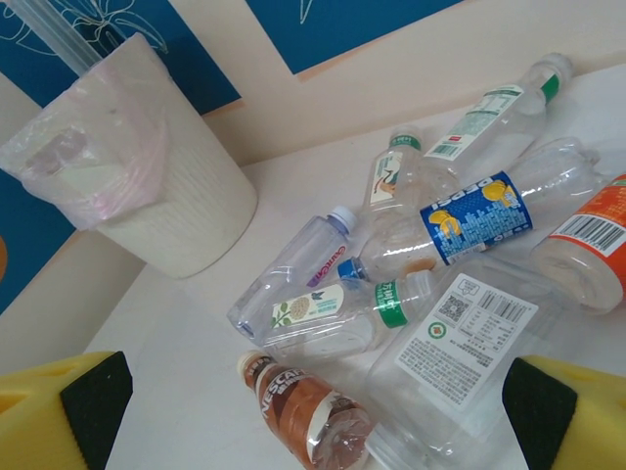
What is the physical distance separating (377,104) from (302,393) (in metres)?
0.439

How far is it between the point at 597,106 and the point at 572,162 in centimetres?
14.6

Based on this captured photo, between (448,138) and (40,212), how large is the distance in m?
0.689

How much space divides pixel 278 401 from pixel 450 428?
0.129m

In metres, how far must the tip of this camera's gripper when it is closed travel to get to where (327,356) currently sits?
0.272

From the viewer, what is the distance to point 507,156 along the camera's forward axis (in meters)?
0.382

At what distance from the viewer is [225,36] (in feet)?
1.929

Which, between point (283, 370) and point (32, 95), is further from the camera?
point (32, 95)

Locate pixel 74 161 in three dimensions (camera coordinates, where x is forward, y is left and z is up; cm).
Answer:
(46.2, 28.6, 9.0)

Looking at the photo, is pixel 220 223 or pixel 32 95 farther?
pixel 32 95

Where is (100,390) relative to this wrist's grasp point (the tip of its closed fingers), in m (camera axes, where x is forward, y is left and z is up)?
(-0.010, 0.048, 0.000)

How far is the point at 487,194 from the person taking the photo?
31.5cm

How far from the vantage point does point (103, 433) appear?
0.085 m

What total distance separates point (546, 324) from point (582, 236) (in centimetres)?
6.1

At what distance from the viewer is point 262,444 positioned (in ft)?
1.142

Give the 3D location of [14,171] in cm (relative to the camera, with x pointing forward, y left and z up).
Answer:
(46.9, 36.6, 7.8)

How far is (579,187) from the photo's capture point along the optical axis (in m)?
0.298

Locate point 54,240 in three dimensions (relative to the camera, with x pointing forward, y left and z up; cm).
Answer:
(69.1, 46.6, -1.0)

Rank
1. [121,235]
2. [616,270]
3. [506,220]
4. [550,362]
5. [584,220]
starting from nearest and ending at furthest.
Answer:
[550,362], [616,270], [584,220], [506,220], [121,235]

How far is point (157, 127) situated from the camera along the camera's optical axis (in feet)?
1.628

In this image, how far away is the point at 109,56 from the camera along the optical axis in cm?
45.3

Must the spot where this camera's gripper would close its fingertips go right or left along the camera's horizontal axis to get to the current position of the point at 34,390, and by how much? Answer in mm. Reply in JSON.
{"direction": "left", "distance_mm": 53}

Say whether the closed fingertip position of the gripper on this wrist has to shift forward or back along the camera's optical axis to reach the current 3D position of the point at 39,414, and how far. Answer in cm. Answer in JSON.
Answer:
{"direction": "back", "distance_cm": 2.8}

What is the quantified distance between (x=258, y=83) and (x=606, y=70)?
470mm

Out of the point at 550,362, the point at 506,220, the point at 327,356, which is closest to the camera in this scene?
the point at 550,362

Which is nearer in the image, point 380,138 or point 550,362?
point 550,362

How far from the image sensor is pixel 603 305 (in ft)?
0.783
